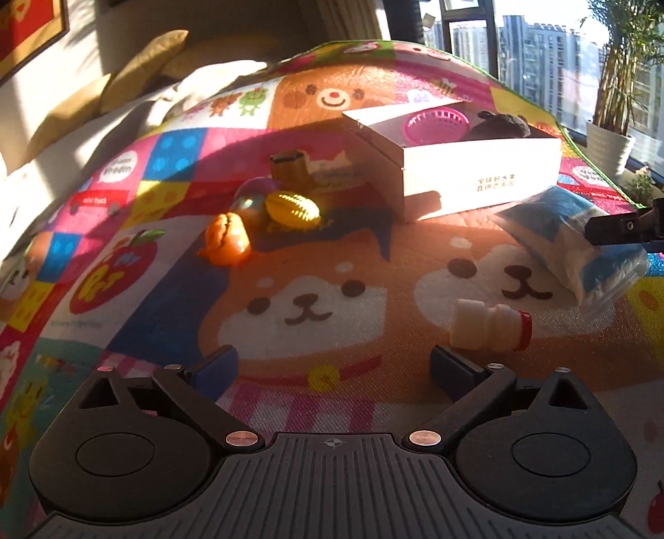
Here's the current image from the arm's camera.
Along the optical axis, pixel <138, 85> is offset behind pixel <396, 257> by 55.4 cm.
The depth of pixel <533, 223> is 19.1 cm.
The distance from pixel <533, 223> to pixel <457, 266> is 6.8 cm.
